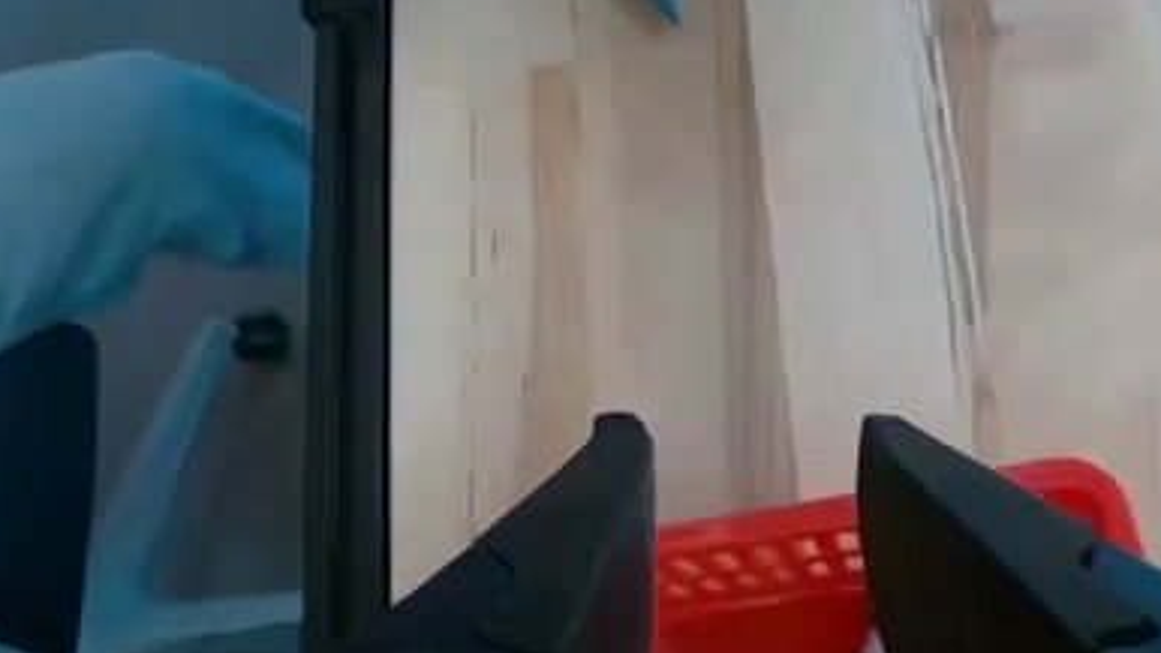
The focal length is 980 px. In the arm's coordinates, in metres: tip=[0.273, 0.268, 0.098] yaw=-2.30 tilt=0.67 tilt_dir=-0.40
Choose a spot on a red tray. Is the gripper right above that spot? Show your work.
Red tray: at (747, 576)
Spot straight below the gripper: (822, 488)
Error right in the image ≈ -0.018 m
Error up in the image ≈ -0.014 m
Image right, in the arm's axes = (cos(yaw), sin(yaw)) = (cos(-2.30), sin(-2.30)) = (-0.666, -0.746)
Image up, in the arm's axes = (-sin(yaw), cos(yaw)) = (0.746, -0.666)
Move = error right * image right + error up * image up = -0.018 * (-0.666, -0.746) + (-0.014) * (0.746, -0.666) = (0.002, 0.023) m
Goal = tip + move = (0.273, 0.268) + (0.002, 0.023) = (0.275, 0.291) m
Distance to move = sqrt(0.002^2 + 0.023^2) = 0.023 m
Lined up (within 0.02 m)? 0.023 >= 0.02, so no
